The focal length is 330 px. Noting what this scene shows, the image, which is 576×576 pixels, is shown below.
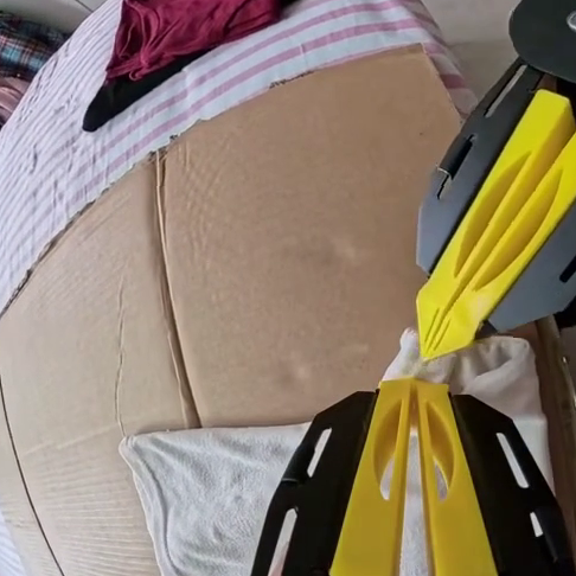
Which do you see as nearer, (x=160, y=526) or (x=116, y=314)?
(x=160, y=526)

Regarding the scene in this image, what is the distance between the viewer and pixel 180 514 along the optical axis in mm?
361

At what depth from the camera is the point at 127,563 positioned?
435 millimetres

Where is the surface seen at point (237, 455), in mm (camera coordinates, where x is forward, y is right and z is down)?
(332, -63, 171)

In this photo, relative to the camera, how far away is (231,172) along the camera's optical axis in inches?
16.34

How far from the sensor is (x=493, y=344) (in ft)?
0.765

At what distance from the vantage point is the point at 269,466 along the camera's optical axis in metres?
0.314

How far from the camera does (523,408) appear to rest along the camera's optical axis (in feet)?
0.696

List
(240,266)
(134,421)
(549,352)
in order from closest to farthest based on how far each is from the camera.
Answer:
(549,352), (240,266), (134,421)

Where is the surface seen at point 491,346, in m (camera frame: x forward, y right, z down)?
(0.235, 0.165, 0.042)

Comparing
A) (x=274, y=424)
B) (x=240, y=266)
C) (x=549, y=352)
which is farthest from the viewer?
(x=240, y=266)

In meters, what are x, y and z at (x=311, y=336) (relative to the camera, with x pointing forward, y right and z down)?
(0.332, 0.022, 0.047)

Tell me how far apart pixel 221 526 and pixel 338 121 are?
0.472m

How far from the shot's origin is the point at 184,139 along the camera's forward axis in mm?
467

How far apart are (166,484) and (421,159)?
485mm

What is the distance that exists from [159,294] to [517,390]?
417 millimetres

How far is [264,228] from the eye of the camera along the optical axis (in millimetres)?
378

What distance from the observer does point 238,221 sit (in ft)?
1.296

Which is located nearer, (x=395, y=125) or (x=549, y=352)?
(x=549, y=352)

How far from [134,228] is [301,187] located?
0.253 m

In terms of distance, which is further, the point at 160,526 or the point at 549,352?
the point at 160,526

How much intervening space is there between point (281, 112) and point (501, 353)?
0.374 meters

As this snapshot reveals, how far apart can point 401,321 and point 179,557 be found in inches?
15.88
